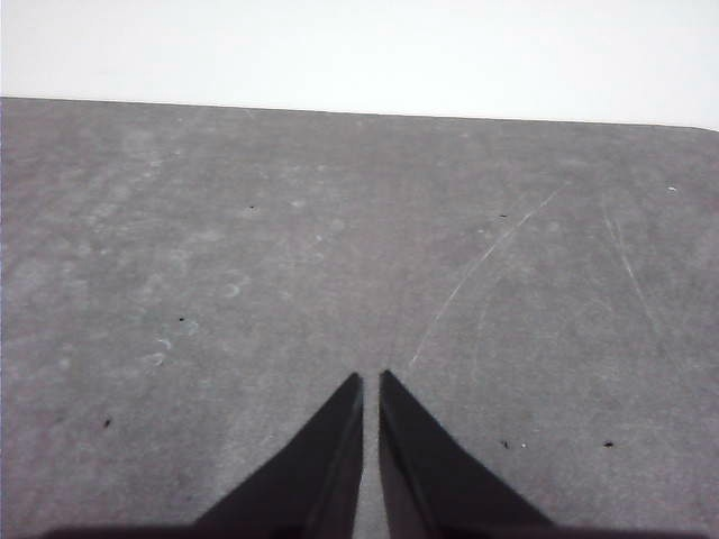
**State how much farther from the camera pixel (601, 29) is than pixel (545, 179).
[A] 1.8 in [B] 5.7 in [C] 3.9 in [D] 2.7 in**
C

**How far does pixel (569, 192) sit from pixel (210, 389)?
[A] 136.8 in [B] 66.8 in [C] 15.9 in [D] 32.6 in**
C

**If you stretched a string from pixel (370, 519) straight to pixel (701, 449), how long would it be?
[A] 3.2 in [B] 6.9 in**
B

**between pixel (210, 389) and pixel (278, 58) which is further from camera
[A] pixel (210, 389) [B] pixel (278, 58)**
B

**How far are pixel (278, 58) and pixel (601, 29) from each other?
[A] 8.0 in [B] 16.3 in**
B

